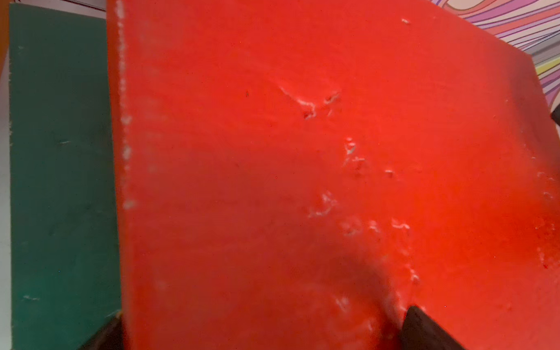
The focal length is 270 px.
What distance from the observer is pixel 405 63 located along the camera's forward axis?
0.157 m

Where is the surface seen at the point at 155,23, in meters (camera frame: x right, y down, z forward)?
(-0.040, -0.045, 0.083)

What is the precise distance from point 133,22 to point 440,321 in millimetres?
154

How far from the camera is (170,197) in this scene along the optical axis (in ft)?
0.249

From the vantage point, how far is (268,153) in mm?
96

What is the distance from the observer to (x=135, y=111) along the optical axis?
0.247 ft

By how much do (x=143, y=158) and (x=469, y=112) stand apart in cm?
19.8

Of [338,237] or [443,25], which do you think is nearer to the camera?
[338,237]

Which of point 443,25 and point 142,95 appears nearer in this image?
point 142,95

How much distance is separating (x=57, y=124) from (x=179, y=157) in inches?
4.74

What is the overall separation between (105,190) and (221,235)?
113 mm

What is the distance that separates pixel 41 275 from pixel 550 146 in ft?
1.198

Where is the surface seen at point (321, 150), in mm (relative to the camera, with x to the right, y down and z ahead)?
(16, -9, 109)

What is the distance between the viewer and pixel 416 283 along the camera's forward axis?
117 mm

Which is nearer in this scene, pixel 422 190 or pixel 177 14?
pixel 177 14

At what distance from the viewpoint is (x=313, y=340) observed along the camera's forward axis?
0.290 feet

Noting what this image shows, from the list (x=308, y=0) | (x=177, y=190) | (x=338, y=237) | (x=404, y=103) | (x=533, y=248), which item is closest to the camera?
(x=177, y=190)

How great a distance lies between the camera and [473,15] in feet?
1.508

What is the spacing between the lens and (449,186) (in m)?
0.149

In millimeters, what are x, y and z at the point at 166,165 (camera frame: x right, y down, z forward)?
(-33, -3, 77)

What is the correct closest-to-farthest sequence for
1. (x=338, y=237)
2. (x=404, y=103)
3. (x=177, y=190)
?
(x=177, y=190), (x=338, y=237), (x=404, y=103)

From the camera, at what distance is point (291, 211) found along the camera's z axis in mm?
95

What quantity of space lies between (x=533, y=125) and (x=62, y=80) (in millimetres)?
346
